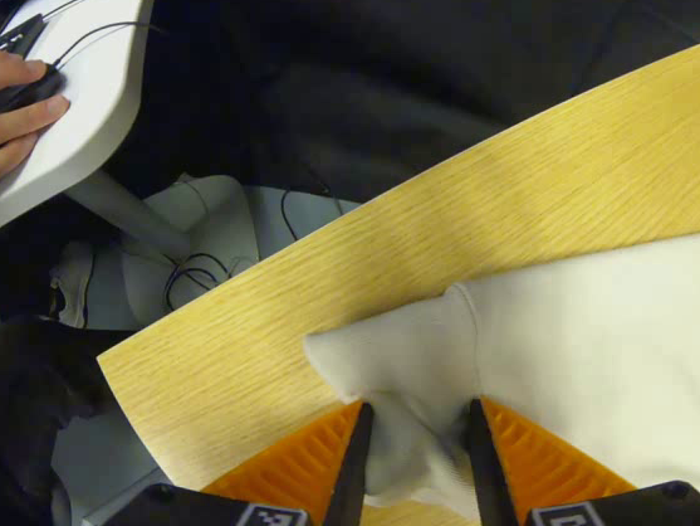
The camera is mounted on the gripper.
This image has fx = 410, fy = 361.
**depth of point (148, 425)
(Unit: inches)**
It's about 5.8 in away.

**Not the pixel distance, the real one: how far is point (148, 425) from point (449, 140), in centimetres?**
About 90.3 cm.

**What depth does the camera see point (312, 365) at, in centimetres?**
Close to 14.7 cm.

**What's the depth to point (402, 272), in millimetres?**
Roughly 154 mm from the viewpoint.

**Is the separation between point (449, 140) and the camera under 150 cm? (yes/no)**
Yes.

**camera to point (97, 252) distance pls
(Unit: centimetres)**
Looks like 99.1 cm.

